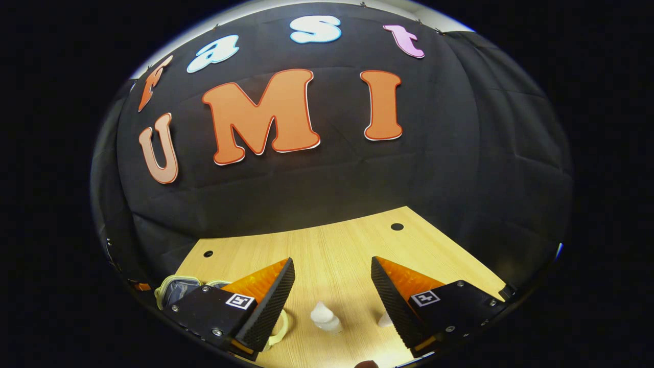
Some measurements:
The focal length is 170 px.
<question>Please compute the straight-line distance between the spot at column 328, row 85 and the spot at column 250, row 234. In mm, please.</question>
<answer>About 703 millimetres.</answer>
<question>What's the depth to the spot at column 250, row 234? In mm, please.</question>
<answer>About 625 millimetres.</answer>
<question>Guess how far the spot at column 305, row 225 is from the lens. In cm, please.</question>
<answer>About 65.4 centimetres.</answer>
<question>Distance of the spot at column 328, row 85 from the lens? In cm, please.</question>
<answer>About 40.3 centimetres.</answer>
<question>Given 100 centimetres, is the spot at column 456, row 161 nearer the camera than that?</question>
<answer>Yes.</answer>
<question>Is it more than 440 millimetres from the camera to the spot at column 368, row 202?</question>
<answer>Yes.</answer>
